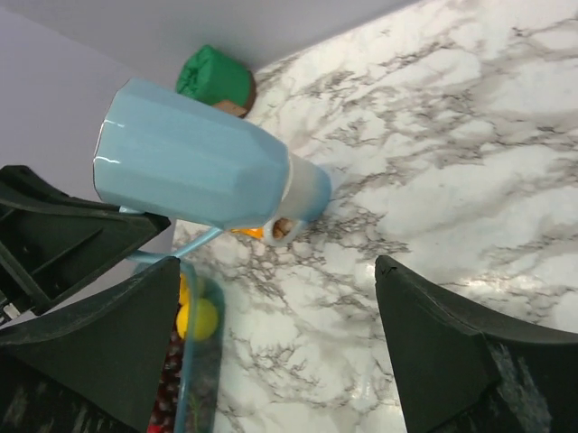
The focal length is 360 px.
Question: what depth is the point at <508, 59> at
Give it in centimeters.
Answer: Roughly 37.4 cm.

Question: I wonder if the point at <131, 81> is further away from the camera than the point at <520, 259>. Return a boolean.
Answer: False

Question: how far apart the point at <401, 316> and the point at <131, 81>
Give it in centimeters.
Answer: Roughly 19.8 cm.

Question: What's the camera depth reading for the point at <129, 116>? Give it in centimeters.
Answer: Roughly 19.7 cm.

Question: What is the Euclidean distance between the point at <547, 259> and the point at <508, 59>? Give it in centimeters.
Answer: Roughly 21.5 cm.

Question: Can you tell how far the point at <401, 316> is from the camera? Give it in centimeters.
Answer: Roughly 11.3 cm.

Question: Estimate how far from the lens the point at <547, 259> is. Give it in centimeters.
Answer: Roughly 31.8 cm.

